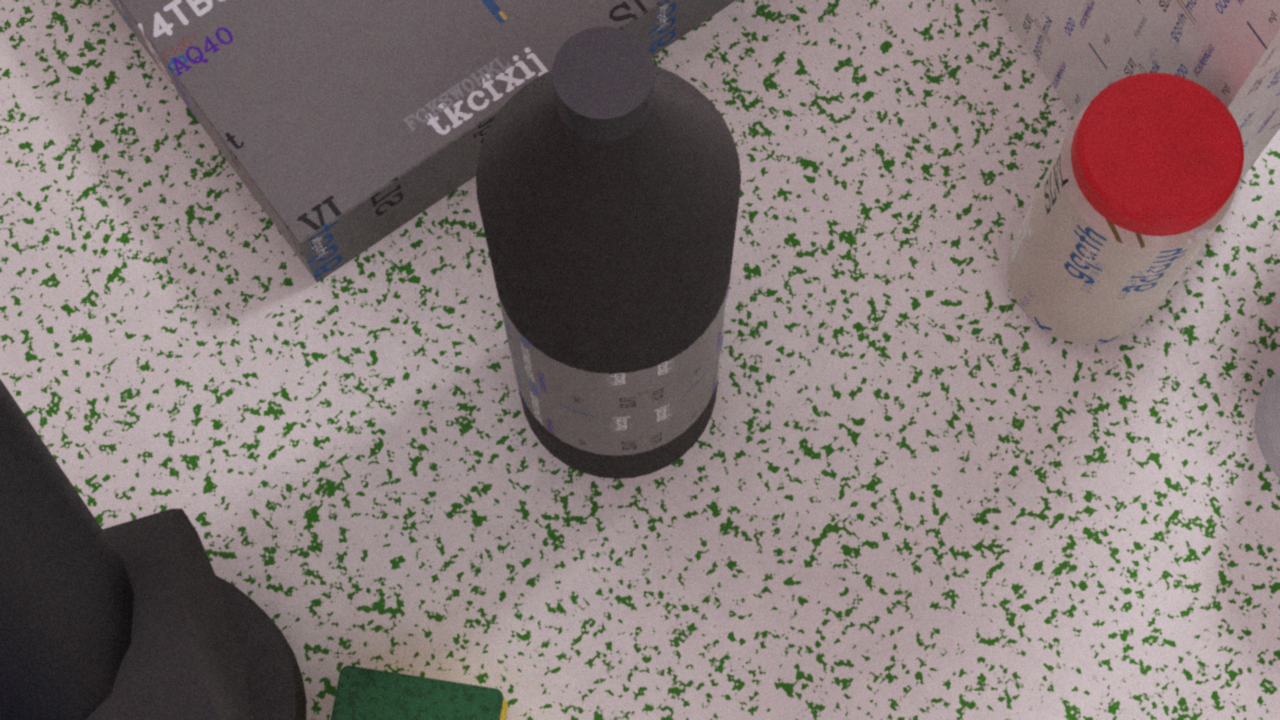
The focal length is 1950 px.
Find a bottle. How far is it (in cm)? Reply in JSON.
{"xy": [611, 252], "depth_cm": 61.8}
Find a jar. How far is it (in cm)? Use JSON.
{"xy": [1125, 206], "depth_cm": 73.8}
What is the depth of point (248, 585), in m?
0.841
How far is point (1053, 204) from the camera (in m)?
0.782
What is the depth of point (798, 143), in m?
0.903
